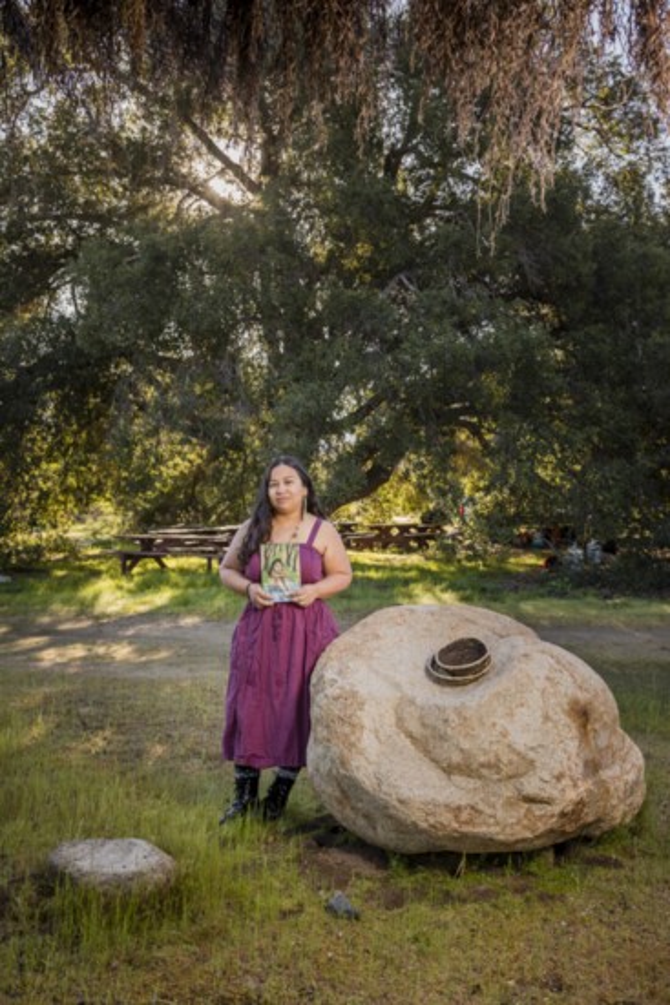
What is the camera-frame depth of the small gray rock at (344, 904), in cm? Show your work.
Edges: (331, 894), (357, 920)
Actual size across the view ~ 15.1 cm
Apparent size = sqrt((357 - 331)**2 + (920 - 894)**2) = 37 px
Focal length ~ 920 px
Distance = focal length * actual size / apparent size = 920 * 15.1 / 37 = 375.5 cm
